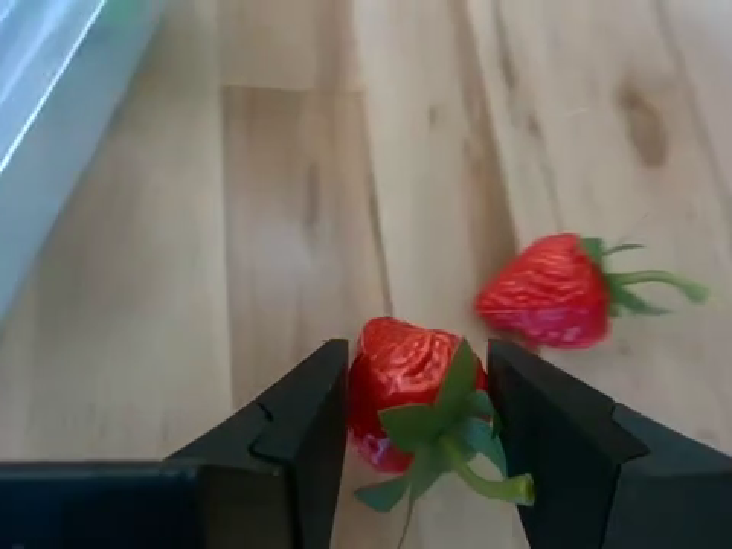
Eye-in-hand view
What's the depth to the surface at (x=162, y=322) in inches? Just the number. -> 4.9
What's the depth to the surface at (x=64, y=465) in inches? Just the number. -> 1.4
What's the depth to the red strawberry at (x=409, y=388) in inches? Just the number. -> 3.7
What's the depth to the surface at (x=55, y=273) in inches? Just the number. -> 4.8
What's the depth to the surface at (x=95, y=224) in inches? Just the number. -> 5.0
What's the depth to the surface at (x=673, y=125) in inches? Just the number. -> 7.4
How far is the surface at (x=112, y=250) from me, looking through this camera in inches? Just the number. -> 5.0
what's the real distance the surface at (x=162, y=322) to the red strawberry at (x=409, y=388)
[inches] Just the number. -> 2.6
